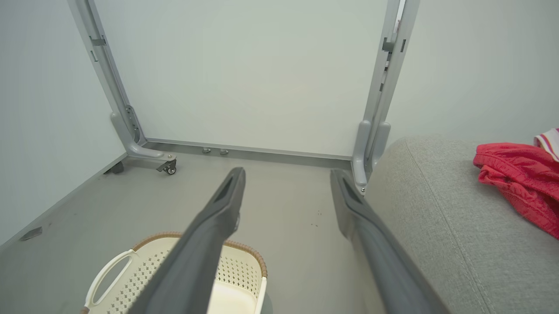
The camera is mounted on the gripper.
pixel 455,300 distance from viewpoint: 21.8 centimeters
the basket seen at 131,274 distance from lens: 42.9 centimeters
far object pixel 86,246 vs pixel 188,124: pixel 188,124
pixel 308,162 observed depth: 94.5 centimeters
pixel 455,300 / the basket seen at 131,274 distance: 54.1 centimeters
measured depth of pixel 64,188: 65.1 centimeters
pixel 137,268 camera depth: 44.1 centimeters
